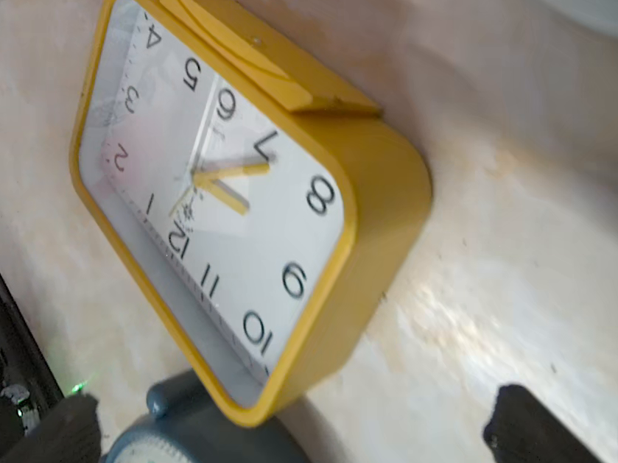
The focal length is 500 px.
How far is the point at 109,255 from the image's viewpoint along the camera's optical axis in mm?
296

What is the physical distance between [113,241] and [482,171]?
152 mm

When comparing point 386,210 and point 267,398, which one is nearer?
point 386,210

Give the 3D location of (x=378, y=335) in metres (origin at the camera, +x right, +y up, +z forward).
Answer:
(0.023, -0.031, 0.175)

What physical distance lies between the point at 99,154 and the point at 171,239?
0.203 feet

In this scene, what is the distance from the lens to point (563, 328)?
0.14 metres

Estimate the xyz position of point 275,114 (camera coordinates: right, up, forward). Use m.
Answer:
(-0.010, 0.032, 0.137)

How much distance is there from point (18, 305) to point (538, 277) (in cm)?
39.7

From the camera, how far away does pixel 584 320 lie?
0.14 meters

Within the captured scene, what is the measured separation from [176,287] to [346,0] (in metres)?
0.12

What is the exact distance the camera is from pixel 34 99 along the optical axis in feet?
1.10

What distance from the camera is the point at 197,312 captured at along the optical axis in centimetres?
19.1

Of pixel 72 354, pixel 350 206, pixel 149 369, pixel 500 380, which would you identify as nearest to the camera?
pixel 350 206

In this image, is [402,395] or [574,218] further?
[402,395]

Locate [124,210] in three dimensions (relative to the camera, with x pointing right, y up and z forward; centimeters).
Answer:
(-8.3, 1.0, 22.0)

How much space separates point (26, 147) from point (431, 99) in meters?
0.32

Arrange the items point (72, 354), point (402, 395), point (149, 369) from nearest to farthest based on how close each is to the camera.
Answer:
point (402, 395)
point (149, 369)
point (72, 354)

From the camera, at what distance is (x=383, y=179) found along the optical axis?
0.14m

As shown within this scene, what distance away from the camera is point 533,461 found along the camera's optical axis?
9.0 centimetres

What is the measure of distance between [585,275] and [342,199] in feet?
0.21

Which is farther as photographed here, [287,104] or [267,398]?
[267,398]

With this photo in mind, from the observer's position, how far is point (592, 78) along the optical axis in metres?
0.12

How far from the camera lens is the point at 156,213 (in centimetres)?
20.6
